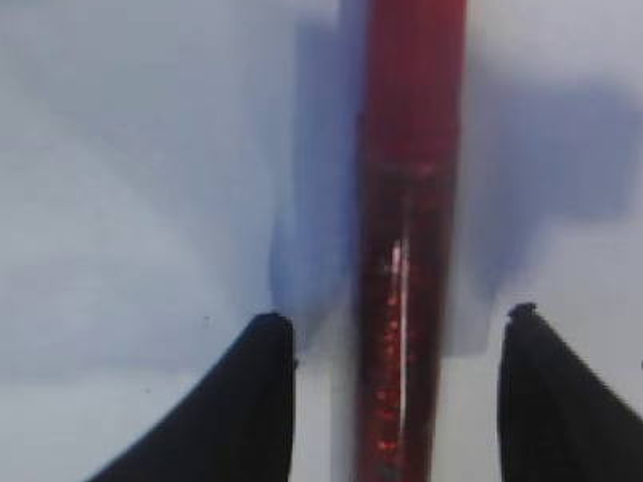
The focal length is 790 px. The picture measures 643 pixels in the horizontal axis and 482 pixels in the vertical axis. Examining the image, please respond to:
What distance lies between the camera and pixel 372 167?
4.00 inches

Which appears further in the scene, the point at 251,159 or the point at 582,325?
the point at 582,325

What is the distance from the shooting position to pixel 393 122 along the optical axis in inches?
3.81

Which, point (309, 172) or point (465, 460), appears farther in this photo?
point (465, 460)

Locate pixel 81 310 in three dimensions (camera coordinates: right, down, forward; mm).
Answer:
(-35, 10, 123)

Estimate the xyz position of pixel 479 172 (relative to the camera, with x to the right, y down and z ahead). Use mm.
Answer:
(23, -10, 113)

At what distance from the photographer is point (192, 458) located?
0.084 m

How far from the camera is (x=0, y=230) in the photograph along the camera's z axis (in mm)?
114

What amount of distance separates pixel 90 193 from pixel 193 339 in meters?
0.029

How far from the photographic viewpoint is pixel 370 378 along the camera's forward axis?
121 mm

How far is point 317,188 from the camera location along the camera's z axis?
113 mm

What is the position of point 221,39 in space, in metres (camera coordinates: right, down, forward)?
(-0.013, -0.026, 0.099)

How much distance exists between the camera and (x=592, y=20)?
100 millimetres

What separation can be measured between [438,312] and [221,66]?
46 mm

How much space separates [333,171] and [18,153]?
0.136 ft

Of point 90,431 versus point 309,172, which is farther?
point 90,431

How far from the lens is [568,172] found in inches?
4.47

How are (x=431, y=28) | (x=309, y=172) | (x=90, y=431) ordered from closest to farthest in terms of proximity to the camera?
(x=431, y=28), (x=309, y=172), (x=90, y=431)

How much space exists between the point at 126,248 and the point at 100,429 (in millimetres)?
37

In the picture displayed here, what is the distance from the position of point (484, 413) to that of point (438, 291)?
0.127 feet

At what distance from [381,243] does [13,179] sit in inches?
1.96

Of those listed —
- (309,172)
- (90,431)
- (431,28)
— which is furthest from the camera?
(90,431)

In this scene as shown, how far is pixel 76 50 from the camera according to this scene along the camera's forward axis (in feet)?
0.327
